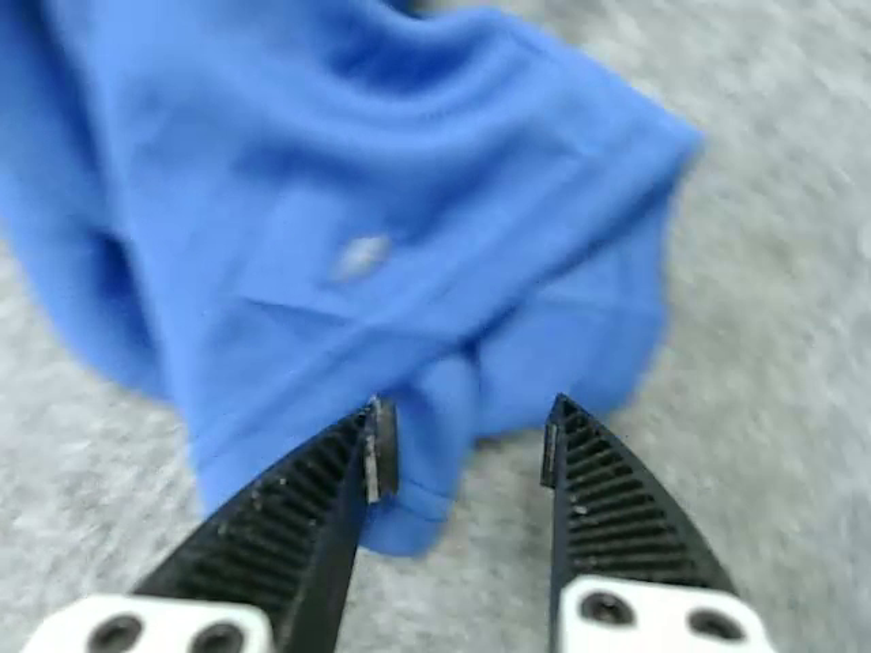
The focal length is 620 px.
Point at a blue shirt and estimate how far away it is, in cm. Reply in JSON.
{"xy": [449, 150], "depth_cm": 11.6}
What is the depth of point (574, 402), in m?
0.126
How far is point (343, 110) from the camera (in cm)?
11.3
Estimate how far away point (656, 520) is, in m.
0.093
